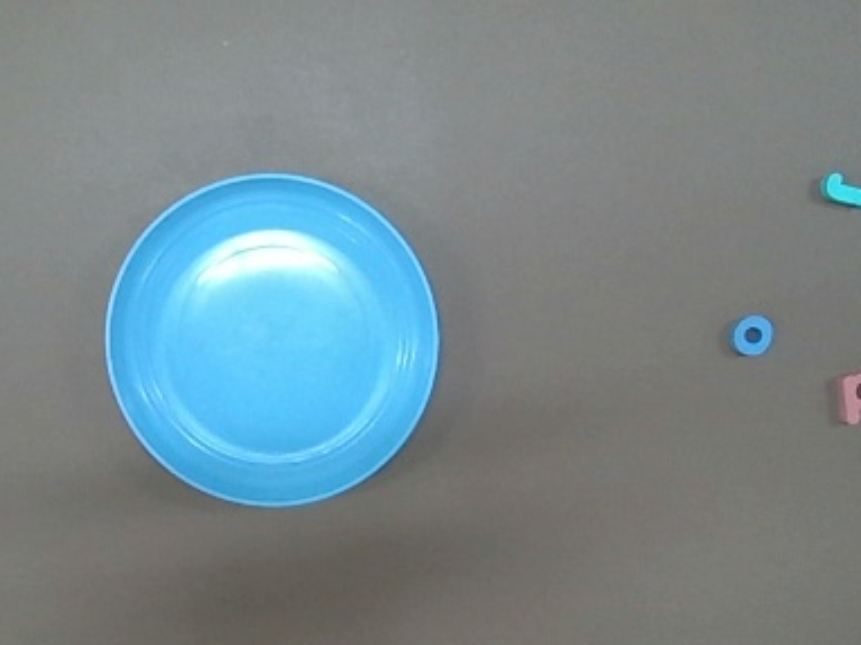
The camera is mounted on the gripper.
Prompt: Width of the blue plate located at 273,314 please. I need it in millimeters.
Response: Somewhere near 197 mm.

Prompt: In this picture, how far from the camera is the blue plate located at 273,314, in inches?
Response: The depth is 21.0 in.

